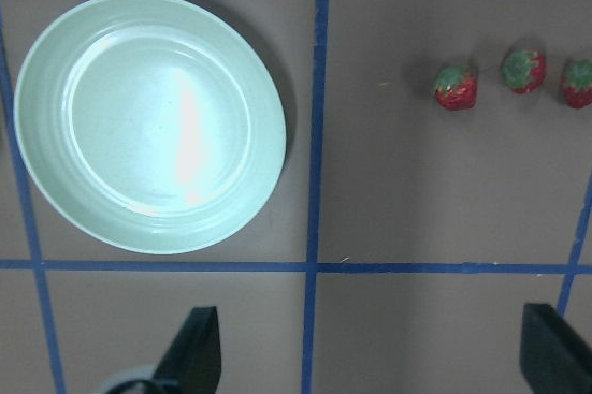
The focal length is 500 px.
Laterally, the mint-green plate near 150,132 lies away from the gripper tips by 6.2 inches left.
The end effector points straight at the strawberry near 583,78 after shifting 6.6 inches right and 3.0 inches up.
The distance from the camera to the mint-green plate is 15.4 inches.
Projected onto the approach axis, the distance from the fingertips to the strawberry near 583,78 comes to 9.2 inches.
